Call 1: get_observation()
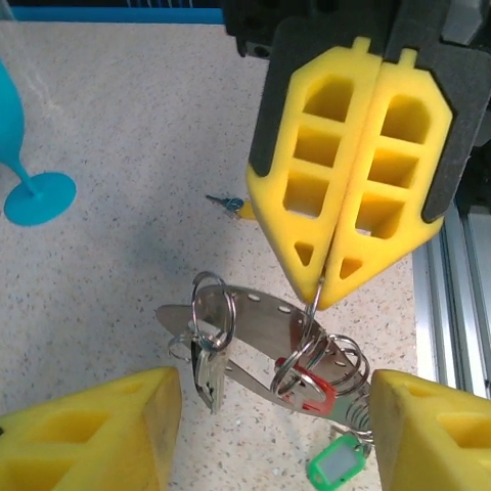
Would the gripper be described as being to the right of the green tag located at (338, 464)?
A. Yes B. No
B.
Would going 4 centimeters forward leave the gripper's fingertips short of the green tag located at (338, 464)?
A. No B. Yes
B.
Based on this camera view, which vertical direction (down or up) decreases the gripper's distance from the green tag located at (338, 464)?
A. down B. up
A.
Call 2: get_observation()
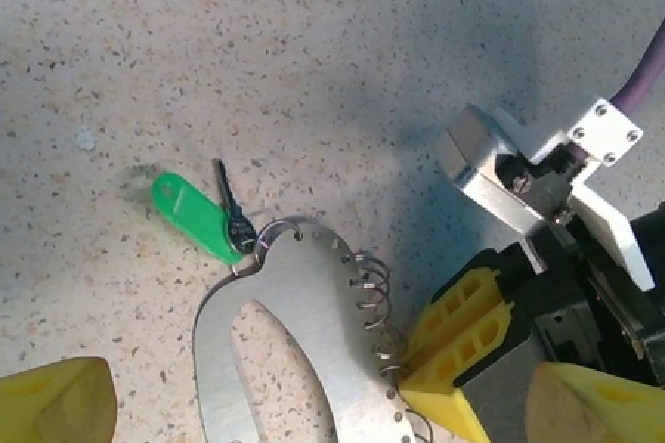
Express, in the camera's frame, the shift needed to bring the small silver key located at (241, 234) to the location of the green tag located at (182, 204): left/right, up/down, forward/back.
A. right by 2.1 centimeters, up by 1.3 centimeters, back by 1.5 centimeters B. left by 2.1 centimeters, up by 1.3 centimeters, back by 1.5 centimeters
B.
